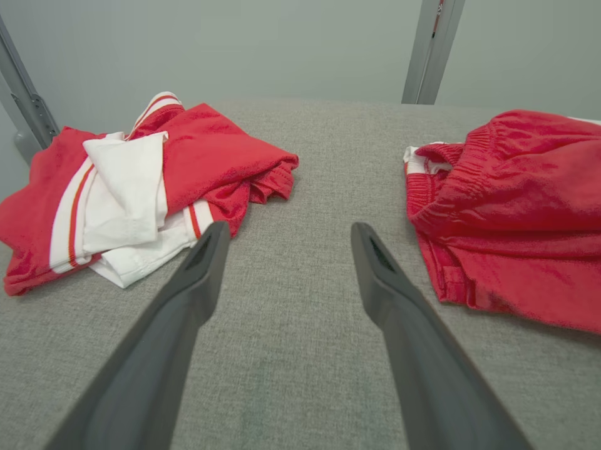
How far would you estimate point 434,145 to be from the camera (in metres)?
0.233

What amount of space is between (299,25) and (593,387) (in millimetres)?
675

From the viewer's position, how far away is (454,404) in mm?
57

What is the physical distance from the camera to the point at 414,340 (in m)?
0.069

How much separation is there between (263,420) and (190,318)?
9.3cm

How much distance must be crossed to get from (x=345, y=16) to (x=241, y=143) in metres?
0.502

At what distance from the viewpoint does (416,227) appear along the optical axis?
195 millimetres

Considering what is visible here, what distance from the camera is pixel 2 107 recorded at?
52.2 centimetres

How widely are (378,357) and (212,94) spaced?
72.1 centimetres

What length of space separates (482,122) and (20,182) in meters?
0.825

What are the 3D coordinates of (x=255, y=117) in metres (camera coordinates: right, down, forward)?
(-0.053, -0.125, 0.348)

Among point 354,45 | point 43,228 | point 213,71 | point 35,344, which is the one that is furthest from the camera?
point 213,71

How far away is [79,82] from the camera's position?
0.726 m

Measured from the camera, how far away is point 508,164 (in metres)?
0.172

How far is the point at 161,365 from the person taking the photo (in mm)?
62

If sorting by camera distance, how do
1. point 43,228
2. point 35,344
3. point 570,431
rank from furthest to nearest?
point 43,228 > point 35,344 > point 570,431

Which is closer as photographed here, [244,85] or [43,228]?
[43,228]

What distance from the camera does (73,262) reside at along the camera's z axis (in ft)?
0.581

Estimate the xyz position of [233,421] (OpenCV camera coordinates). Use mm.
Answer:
(-30, 90, 138)

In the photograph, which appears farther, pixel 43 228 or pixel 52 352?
pixel 43 228

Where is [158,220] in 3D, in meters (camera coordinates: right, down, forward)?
(-0.094, -0.003, 0.196)

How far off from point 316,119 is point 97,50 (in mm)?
666

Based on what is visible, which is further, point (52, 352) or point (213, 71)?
point (213, 71)
